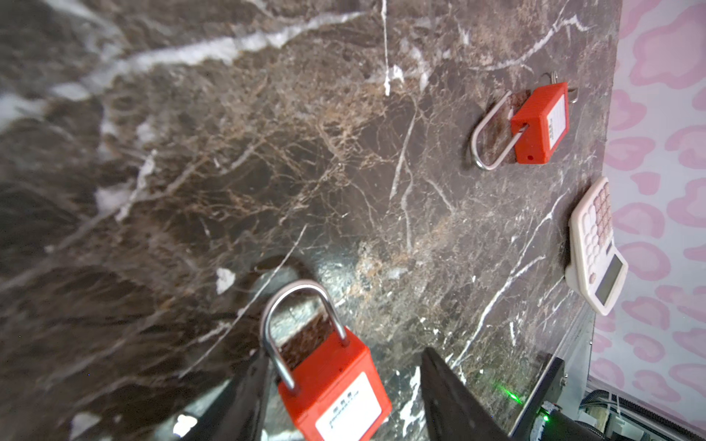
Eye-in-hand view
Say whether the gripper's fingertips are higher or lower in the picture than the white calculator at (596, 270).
lower
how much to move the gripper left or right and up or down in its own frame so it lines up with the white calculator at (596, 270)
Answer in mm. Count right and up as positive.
(348, -119)
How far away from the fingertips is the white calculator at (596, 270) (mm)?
420
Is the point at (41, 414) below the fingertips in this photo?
yes
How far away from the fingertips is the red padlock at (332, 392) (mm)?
16
